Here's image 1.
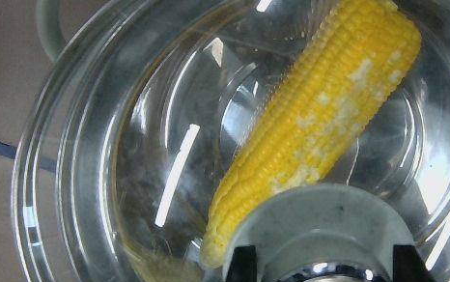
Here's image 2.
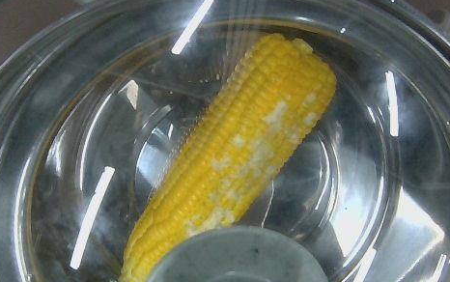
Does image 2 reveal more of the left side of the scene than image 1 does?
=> no
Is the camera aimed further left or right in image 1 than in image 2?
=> left
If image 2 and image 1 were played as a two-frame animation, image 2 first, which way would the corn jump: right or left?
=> right
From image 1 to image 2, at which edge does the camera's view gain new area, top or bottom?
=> top
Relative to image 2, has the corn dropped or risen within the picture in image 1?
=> risen
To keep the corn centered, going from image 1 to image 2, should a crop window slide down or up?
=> down
